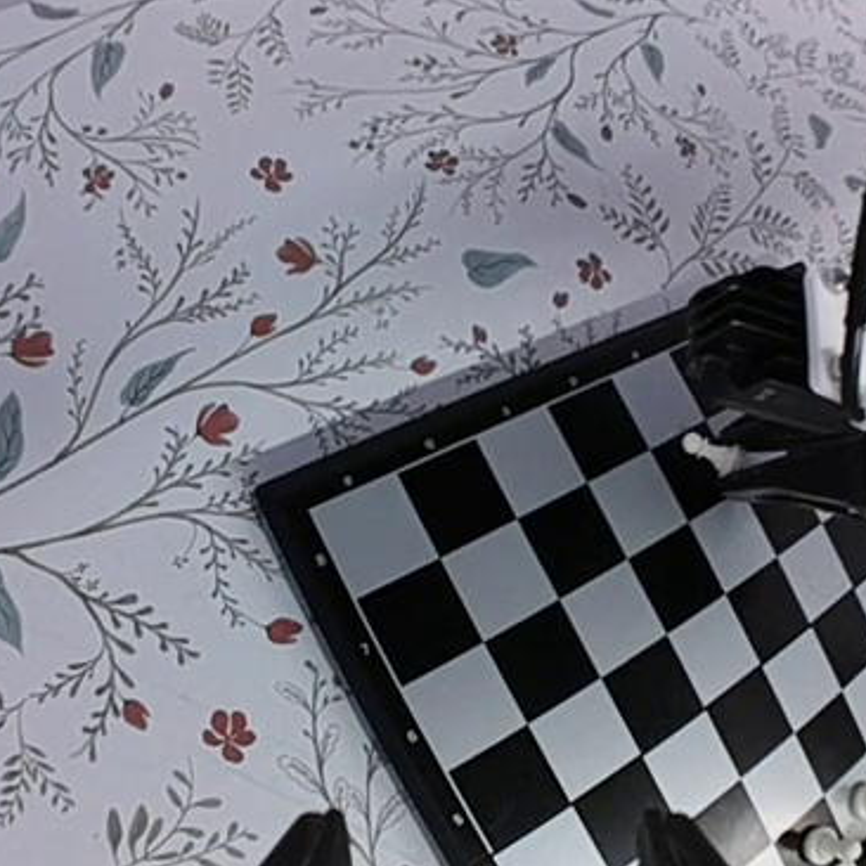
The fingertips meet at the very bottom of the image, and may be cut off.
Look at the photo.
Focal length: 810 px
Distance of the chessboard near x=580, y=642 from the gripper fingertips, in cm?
18.2
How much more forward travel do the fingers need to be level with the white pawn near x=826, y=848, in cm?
11.5
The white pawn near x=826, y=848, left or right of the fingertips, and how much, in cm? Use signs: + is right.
+13.1
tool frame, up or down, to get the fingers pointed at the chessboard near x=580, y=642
down
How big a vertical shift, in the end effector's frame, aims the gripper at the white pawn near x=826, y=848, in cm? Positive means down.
+17.5
